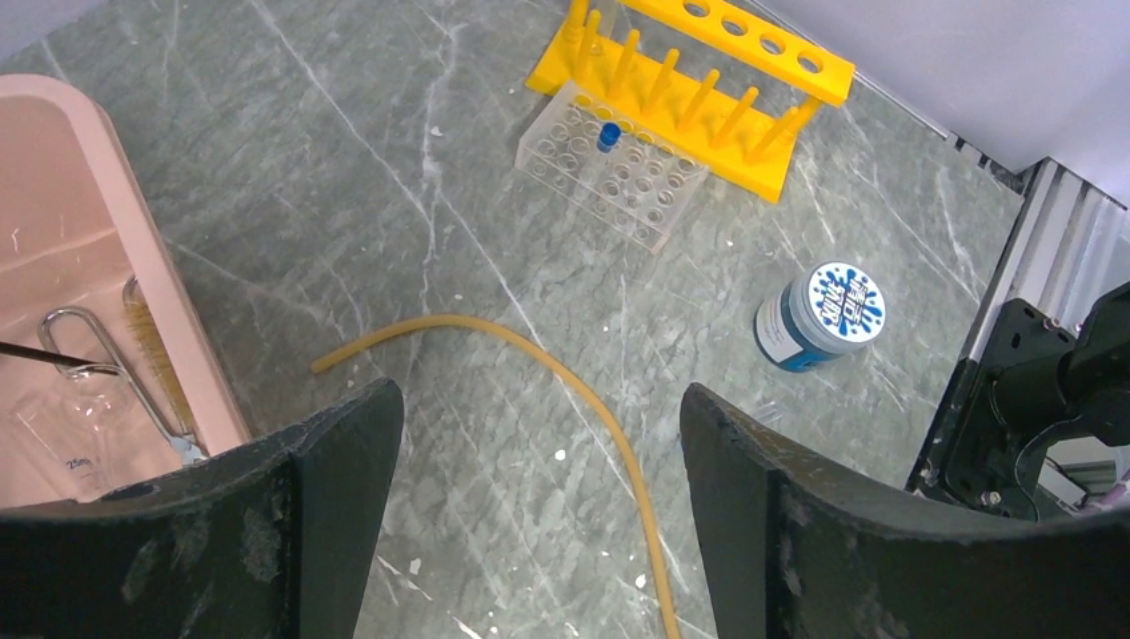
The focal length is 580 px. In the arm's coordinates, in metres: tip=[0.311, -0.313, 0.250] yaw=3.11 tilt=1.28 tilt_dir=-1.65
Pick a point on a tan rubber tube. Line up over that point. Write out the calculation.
Tan rubber tube: pixel (405, 326)
Going straight down, the gripper lands at: (484, 489)
Offset right in the picture ≈ -0.060 m
Offset up in the picture ≈ 0.104 m
Picture right, in the arm's axes = (cos(yaw), sin(yaw)) = (cos(3.11), sin(3.11)) = (-1.000, 0.032)
Picture up, in the arm's axes = (-sin(yaw), cos(yaw)) = (-0.032, -1.000)
Move = offset right × picture right + offset up × picture up = -0.060 × (-1.000, 0.032) + 0.104 × (-0.032, -1.000) = (0.057, -0.106) m
Target = tip + move = (0.311, -0.313) + (0.057, -0.106) = (0.368, -0.419) m
Distance to move = √(0.057² + (-0.106)²) = 0.120 m
Lined up to begin with (within 0.02 m)? 0.120 ≥ 0.02, so no
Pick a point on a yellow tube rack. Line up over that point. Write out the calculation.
Yellow tube rack: pixel (736, 139)
Going straight down, the gripper lands at: (484, 489)
Offset right in the picture ≈ 0.194 m
Offset up in the picture ≈ 0.295 m
Picture right, in the arm's axes = (cos(yaw), sin(yaw)) = (cos(3.11), sin(3.11)) = (-1.000, 0.032)
Picture up, in the arm's axes = (-sin(yaw), cos(yaw)) = (-0.032, -1.000)
Move = offset right × picture right + offset up × picture up = 0.194 × (-1.000, 0.032) + 0.295 × (-0.032, -1.000) = (-0.203, -0.289) m
Target = tip + move = (0.311, -0.313) + (-0.203, -0.289) = (0.108, -0.602) m
Distance to move = √((-0.203)² + (-0.289)²) = 0.353 m
Lined up to begin with (within 0.02 m)? 0.353 ≥ 0.02, so no
